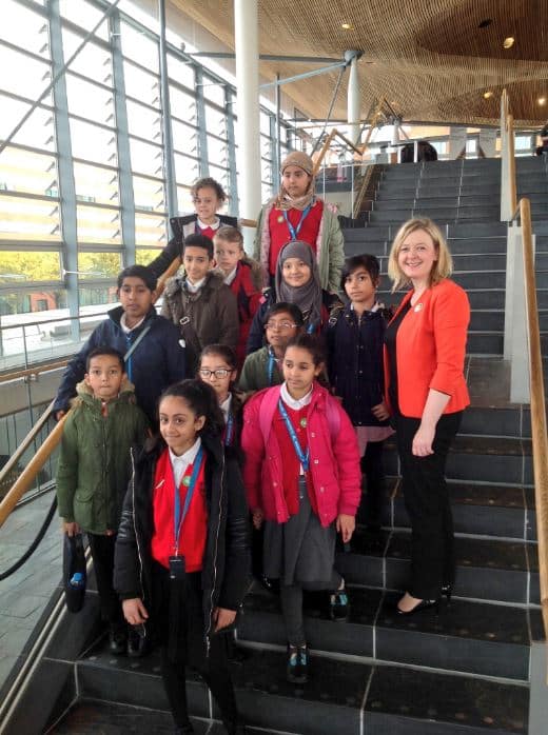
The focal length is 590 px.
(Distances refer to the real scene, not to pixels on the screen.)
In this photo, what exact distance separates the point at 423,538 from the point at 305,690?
78 cm

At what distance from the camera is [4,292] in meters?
8.91

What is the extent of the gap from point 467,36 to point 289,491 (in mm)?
15847

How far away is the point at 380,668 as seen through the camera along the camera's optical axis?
8.21 feet

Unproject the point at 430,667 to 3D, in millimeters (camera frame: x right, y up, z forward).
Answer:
(648, -1242, 2465)

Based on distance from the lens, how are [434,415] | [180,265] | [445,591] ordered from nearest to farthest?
[434,415] < [445,591] < [180,265]

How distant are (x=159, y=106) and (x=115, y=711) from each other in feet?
39.4

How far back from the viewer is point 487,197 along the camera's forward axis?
7.54m

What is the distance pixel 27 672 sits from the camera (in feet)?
8.48

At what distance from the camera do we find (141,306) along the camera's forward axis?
276cm

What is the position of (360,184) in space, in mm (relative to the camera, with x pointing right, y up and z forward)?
(1141, 2399, 7805)

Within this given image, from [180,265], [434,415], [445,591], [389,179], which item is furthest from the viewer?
[389,179]

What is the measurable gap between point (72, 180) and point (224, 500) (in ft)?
30.5

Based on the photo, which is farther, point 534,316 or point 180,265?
point 180,265

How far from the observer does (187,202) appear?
1428 cm

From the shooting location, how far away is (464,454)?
3242 mm

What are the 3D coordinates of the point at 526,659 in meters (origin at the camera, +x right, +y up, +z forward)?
(1.01, -1.17, 2.37)

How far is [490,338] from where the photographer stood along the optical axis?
4.71 metres

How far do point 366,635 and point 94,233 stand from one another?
987 centimetres

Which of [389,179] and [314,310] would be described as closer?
[314,310]

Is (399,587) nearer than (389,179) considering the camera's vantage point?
Yes

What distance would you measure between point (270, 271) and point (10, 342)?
4901 mm

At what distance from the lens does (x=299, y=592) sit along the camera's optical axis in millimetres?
2455
